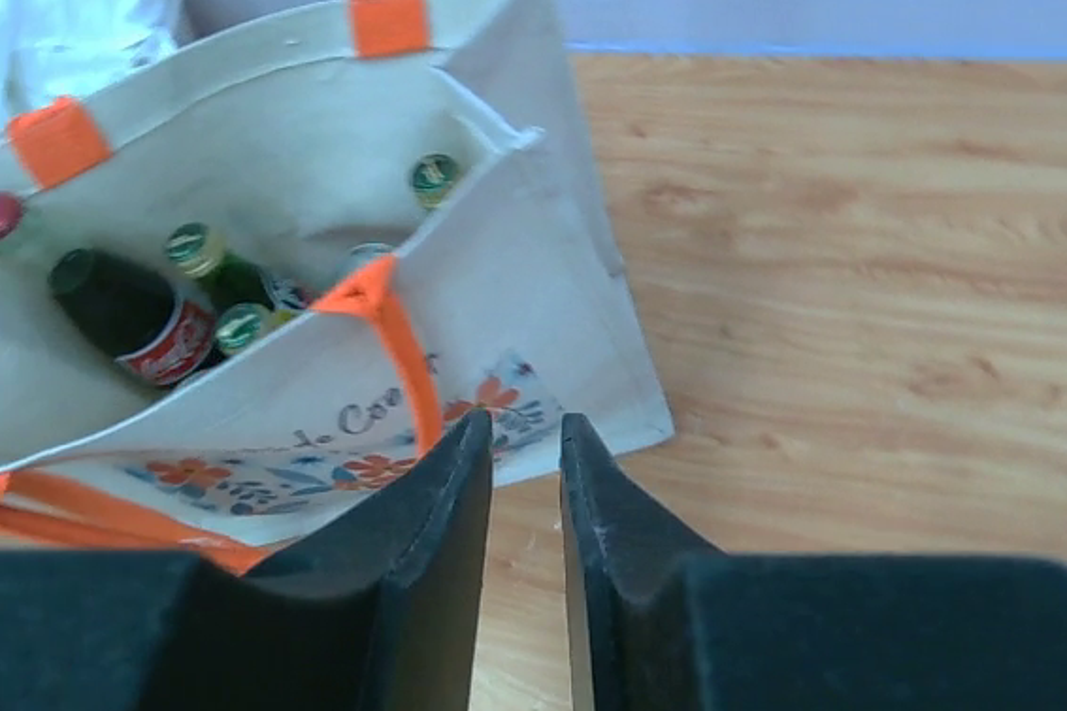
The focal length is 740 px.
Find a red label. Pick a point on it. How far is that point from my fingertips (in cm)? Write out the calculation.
Where the fingertips would meet: at (524, 431), depth ≈ 14.9 cm
Red label: at (181, 347), depth ≈ 42.6 cm
Ahead = object depth - fingertip depth = 42.6 - 14.9 = 27.7 cm
Right of the fingertips ≈ -21.2 cm
Down from the fingertips ≈ -1.2 cm
Total distance = √(ahead² + right² + down²) = √(27.7² + (-21.2)² + (-1.2)²) = 34.9 cm
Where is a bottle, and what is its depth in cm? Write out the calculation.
Pixel: (232, 281)
Edge pixels: (215, 306), (246, 259)
Apparent size = √((246 - 215)² + (306 - 259)²) = 56 px
Physical size ≈ 3.3 cm
Depth = focal length · physical size / apparent size = 740 · 3.3 / 56 = 43.6 cm
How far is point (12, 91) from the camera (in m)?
0.571
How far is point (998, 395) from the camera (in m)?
0.442
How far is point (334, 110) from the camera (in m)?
0.392
